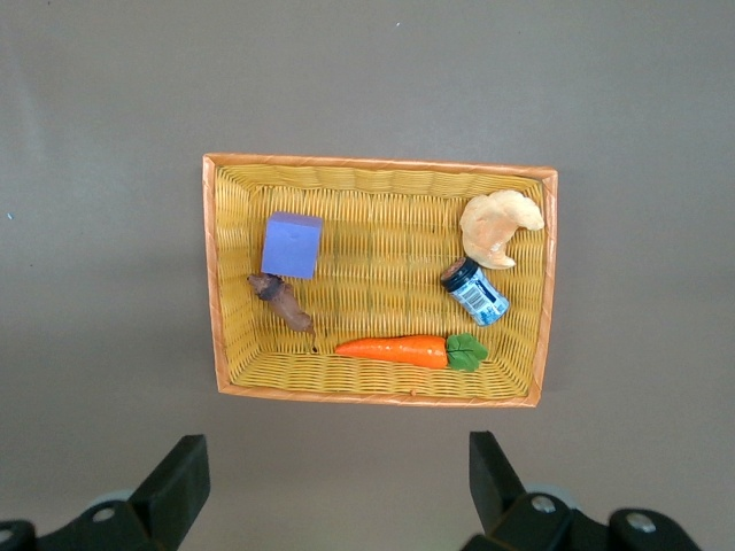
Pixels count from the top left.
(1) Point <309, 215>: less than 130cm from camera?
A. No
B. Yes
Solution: B
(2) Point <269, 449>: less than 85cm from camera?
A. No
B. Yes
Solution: B
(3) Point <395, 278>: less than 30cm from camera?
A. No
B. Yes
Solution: A
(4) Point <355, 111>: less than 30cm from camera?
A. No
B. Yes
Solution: A
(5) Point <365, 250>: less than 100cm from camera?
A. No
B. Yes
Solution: B
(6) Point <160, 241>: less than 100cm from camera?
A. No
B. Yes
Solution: B
